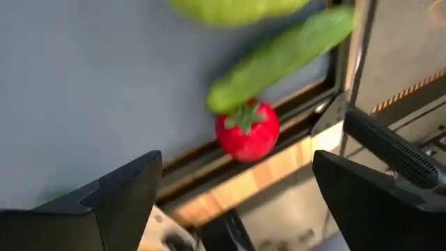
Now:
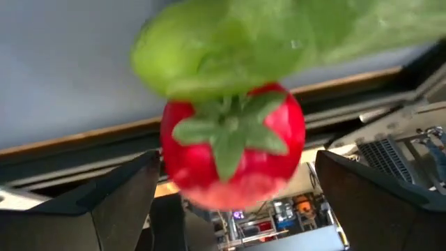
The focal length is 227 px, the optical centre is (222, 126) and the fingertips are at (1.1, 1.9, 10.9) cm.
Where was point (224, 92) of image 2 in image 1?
[238, 104]
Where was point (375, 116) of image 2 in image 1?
[325, 106]
